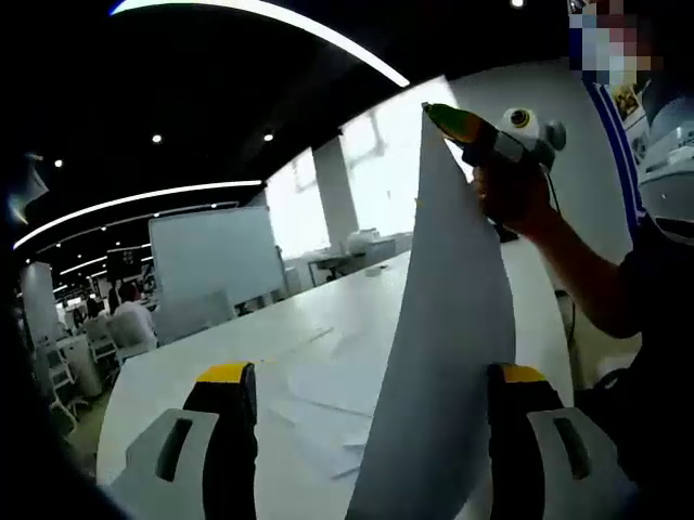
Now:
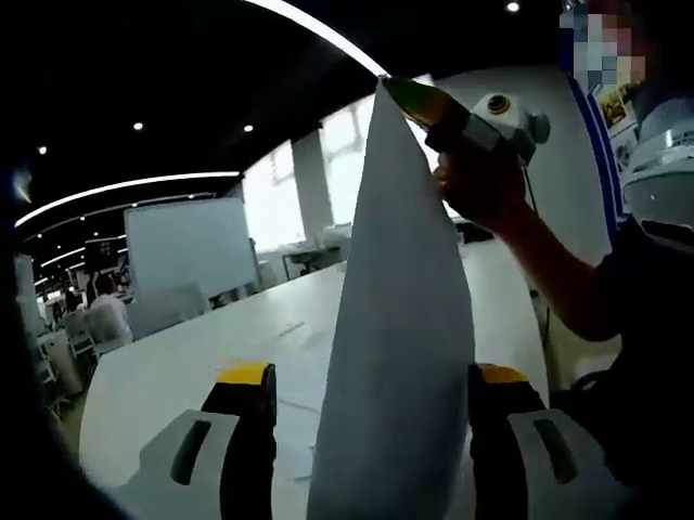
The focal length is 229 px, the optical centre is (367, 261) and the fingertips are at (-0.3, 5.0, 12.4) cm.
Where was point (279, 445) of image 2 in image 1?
[311, 445]
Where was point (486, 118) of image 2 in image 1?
[511, 133]
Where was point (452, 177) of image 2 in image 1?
[487, 188]
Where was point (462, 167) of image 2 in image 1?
[494, 178]
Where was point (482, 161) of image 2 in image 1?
[510, 172]
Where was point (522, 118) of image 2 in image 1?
[541, 129]
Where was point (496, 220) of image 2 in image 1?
[521, 221]
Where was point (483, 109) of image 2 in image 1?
[507, 124]
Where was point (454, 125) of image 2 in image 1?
[487, 143]
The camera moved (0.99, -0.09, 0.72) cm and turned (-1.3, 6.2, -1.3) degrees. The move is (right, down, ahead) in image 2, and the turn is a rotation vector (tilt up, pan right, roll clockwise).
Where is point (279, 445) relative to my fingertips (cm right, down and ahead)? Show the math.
In image 1: (311, 445)
Lens distortion: too large to triangulate
Depth ≈ 19.3 cm
Right of the camera ≈ -10.7 cm
Down from the camera ≈ 22.4 cm
Offset = (right, down, depth) − fingertips = (-10.7, 22.4, 19.3) − (-0.3, 5.0, 12.4) = (-10.4, 17.4, 6.9) cm
Between the fingers? no
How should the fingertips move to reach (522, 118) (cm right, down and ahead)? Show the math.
In image 1: (541, 129)
Lens distortion: too large to triangulate
Depth ≈ 15.4 cm
Right of the camera ≈ 15.4 cm
Down from the camera ≈ -14.2 cm
Offset = (right, down, depth) − fingertips = (15.4, -14.2, 15.4) − (-0.3, 5.0, 12.4) = (15.7, -19.2, 3.0) cm
Between the fingers? no
